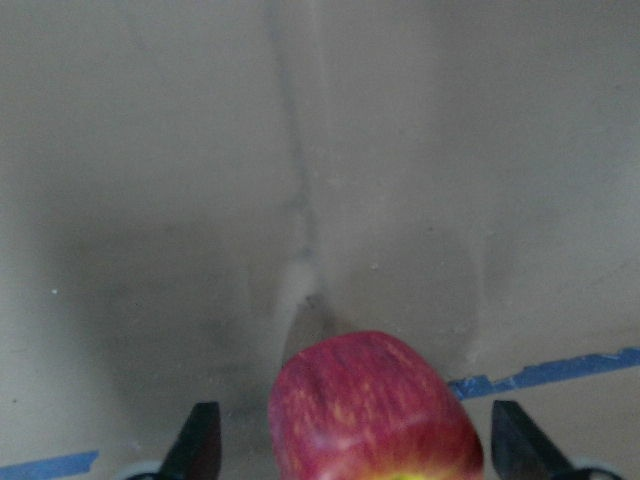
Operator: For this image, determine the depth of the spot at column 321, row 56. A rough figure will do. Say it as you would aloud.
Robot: one hundred sixty millimetres
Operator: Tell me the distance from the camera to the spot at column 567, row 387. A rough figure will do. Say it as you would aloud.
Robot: two hundred millimetres
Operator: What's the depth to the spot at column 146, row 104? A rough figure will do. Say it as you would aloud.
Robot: one hundred sixty millimetres
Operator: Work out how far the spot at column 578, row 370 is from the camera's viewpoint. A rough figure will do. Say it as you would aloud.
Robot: one hundred ninety-eight millimetres
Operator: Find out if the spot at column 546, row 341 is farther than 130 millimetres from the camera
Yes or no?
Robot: yes
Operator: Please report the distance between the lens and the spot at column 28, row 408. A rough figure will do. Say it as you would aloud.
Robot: one hundred eighty-six millimetres
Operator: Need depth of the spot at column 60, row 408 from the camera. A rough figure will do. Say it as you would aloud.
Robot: one hundred eighty-seven millimetres
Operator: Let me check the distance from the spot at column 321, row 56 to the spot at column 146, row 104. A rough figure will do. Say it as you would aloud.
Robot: sixty-three millimetres
